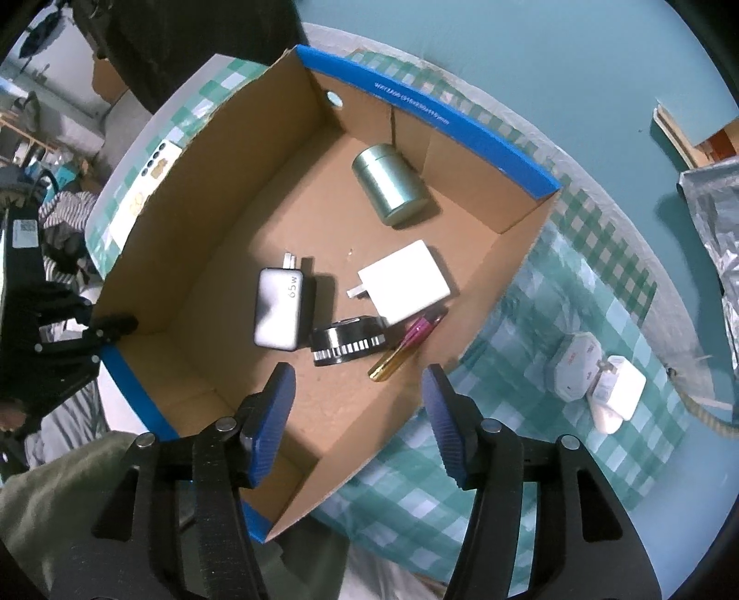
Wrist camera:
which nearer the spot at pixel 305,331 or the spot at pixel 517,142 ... the spot at pixel 305,331
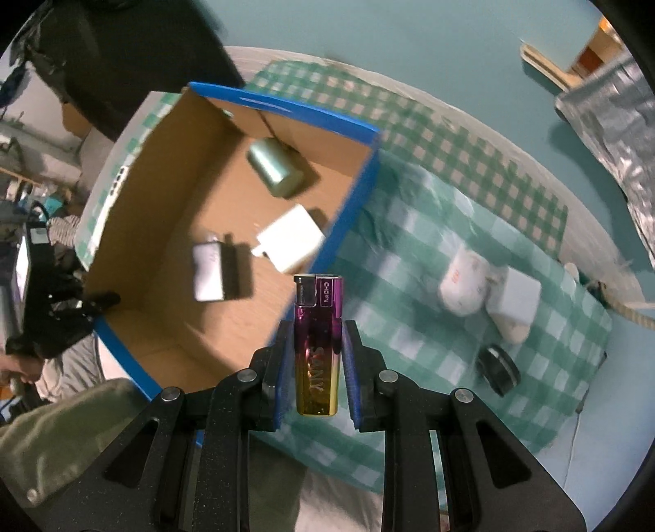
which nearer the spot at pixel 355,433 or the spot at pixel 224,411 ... the spot at pixel 224,411
